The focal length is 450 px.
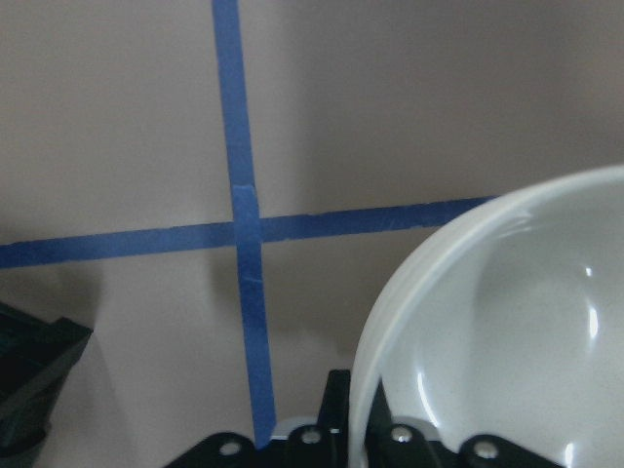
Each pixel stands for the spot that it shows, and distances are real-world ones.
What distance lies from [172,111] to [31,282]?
87 mm

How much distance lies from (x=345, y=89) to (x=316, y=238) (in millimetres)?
59

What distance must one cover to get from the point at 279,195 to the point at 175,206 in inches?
1.61

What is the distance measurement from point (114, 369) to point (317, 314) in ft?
0.282

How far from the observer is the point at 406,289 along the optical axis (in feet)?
0.450

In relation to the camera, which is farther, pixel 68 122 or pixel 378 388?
pixel 68 122

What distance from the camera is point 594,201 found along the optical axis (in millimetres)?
153

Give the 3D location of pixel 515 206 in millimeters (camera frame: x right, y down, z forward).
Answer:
(64, -9, 144)

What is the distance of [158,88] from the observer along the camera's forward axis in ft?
0.560

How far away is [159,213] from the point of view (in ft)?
0.580

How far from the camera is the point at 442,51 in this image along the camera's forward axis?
0.566 ft

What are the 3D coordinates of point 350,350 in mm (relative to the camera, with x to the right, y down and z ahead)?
(15, 48, 188)

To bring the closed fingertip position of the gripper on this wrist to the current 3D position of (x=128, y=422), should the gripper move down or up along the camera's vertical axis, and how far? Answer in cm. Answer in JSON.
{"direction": "down", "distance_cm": 2.0}

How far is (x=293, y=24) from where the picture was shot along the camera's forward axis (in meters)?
0.169

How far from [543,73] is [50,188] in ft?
0.643

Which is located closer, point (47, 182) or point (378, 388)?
point (378, 388)

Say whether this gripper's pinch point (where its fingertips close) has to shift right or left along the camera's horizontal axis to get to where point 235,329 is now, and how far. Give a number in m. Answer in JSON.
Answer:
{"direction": "left", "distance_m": 0.045}

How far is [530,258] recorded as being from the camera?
17.3 centimetres

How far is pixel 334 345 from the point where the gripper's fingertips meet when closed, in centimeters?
3.0

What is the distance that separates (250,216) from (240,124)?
36mm

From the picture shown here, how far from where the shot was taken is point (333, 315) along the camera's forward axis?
185 millimetres

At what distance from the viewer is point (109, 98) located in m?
0.170

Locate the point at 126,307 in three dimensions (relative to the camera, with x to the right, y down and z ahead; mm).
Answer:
(-76, 29, 182)

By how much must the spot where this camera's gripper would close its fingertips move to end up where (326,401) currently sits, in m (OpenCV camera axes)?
(-0.009, -0.008, -0.025)

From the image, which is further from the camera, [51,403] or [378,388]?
[51,403]
